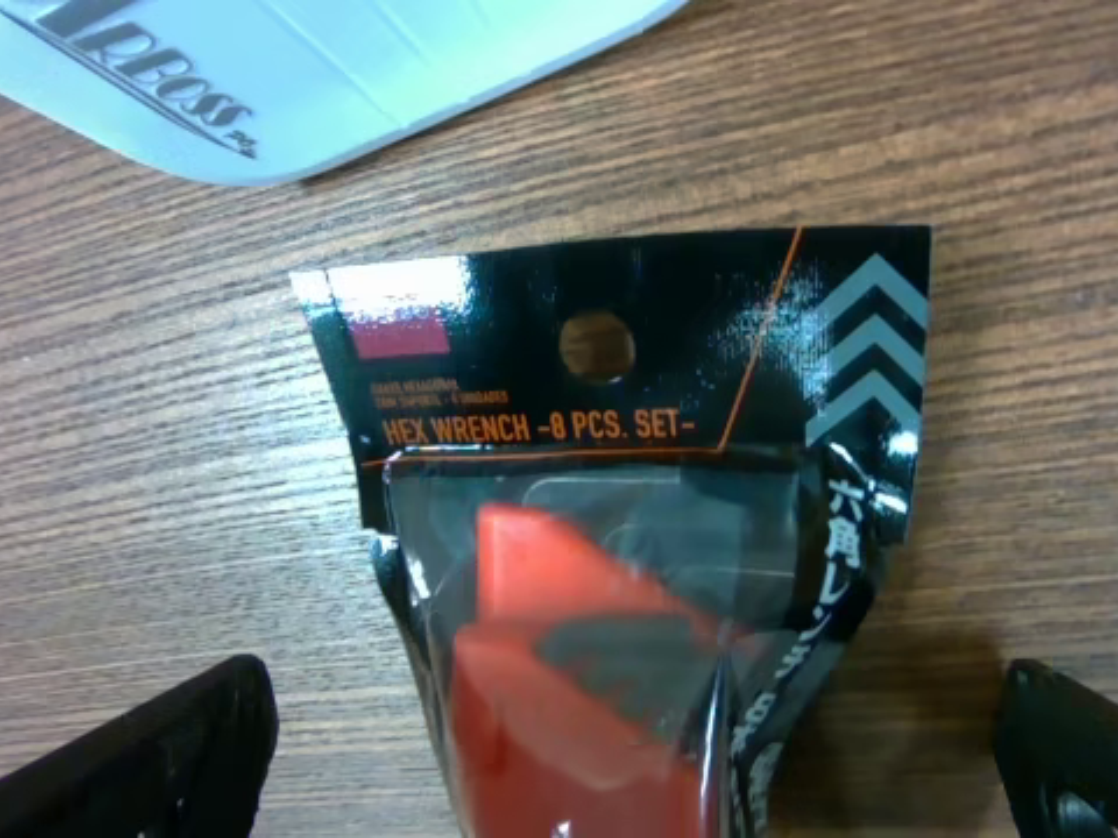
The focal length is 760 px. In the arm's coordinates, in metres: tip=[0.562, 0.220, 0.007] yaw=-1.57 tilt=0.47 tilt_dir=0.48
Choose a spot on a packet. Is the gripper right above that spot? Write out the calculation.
Packet: pixel (630, 403)
Where the gripper would land: (633, 694)
Error right in the picture: about -0.002 m
Error up in the picture: about 0.036 m
Picture right, in the arm's axes = (cos(yaw), sin(yaw)) = (cos(-1.57), sin(-1.57)) = (0.001, -1.000)
Picture up, in the arm's axes = (-sin(yaw), cos(yaw)) = (1.000, 0.001)
Move = error right * picture right + error up * picture up = -0.002 * (0.001, -1.000) + 0.036 * (1.000, 0.001) = (0.036, 0.002) m
Target = tip + move = (0.562, 0.220) + (0.036, 0.002) = (0.598, 0.222) m
Length of the move = sqrt(0.036^2 + 0.002^2) = 0.036 m
Lined up (within 0.02 m)? 0.036 >= 0.02, so no
